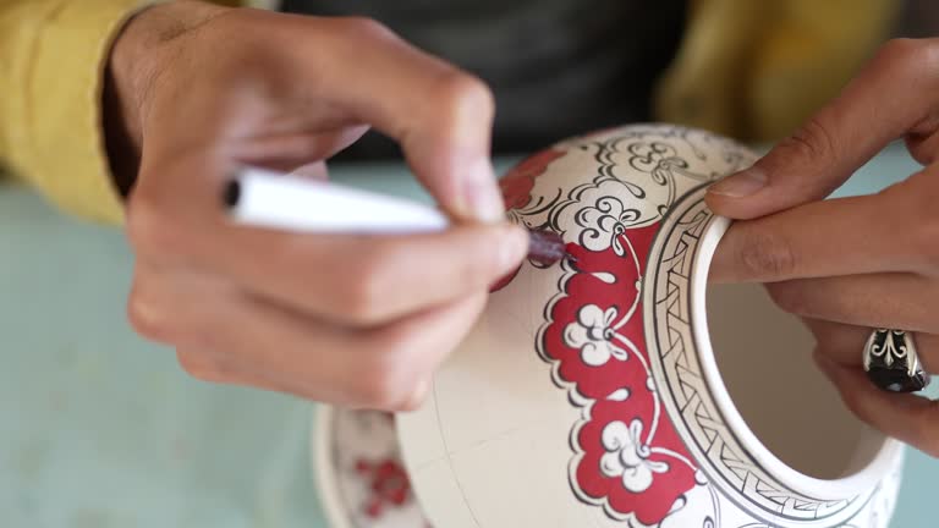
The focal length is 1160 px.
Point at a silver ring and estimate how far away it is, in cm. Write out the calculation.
Location: (894, 361)
Edges: (872, 331), (916, 390)
Apparent span = sqrt((916 - 872)**2 + (390 - 331)**2) = 74 px
Real span ~ 1.9 cm
Depth = focal length * real span / apparent span = 1160 * 1.9 / 74 = 29.8 cm
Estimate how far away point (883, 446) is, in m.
0.293
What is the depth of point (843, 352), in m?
0.314
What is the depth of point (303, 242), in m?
0.221
